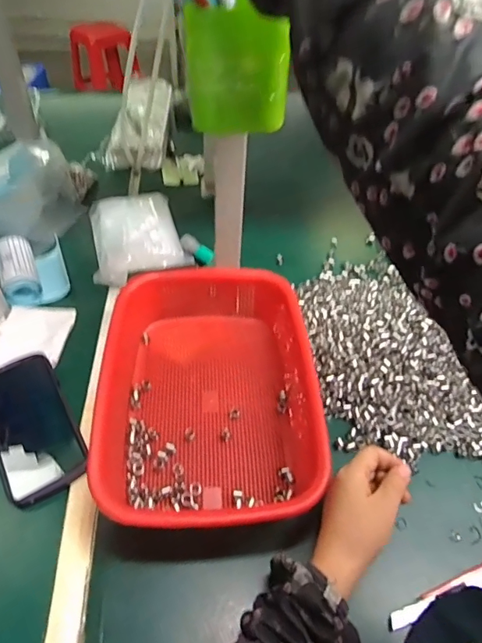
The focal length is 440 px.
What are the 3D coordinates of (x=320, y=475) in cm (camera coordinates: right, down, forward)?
(6.9, 13.2, 37.9)

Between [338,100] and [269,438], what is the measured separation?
0.338 m

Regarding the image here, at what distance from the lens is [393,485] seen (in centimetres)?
37.4

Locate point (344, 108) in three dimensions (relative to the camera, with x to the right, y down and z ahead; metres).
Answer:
(0.050, -0.104, 0.216)

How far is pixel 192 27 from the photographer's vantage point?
0.300m

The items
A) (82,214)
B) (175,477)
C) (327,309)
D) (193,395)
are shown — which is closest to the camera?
(175,477)

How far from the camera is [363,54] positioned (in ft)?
0.648

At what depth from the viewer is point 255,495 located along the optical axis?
424 mm

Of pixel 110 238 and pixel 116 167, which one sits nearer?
pixel 110 238

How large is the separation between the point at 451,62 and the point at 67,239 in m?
0.708

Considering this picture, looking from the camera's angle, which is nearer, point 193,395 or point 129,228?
point 193,395

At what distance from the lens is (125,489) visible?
418 millimetres

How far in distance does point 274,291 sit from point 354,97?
1.071ft

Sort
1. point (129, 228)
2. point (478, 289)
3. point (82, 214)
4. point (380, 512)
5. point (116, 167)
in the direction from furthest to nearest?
point (116, 167) → point (82, 214) → point (129, 228) → point (380, 512) → point (478, 289)

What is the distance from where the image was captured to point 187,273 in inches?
20.58

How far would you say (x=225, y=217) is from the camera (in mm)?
490

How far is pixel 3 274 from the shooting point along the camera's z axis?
0.586m

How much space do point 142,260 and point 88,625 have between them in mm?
417

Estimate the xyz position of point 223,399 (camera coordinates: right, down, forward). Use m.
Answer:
(-0.019, 0.087, 0.489)

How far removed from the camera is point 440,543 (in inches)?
16.25

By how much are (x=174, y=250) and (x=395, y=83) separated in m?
0.474

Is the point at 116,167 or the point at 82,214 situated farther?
the point at 116,167

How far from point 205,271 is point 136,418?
0.610 feet
